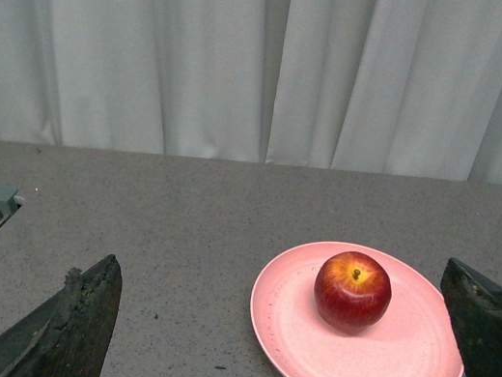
Operator: Would the apple at (351, 284) appear on the left or right if this photo were shown mirrored?
Robot: left
Operator: If this photo were cut into a left photo and a right photo, which one, left or right, would the apple at (351, 284) mostly fit into?
Robot: right
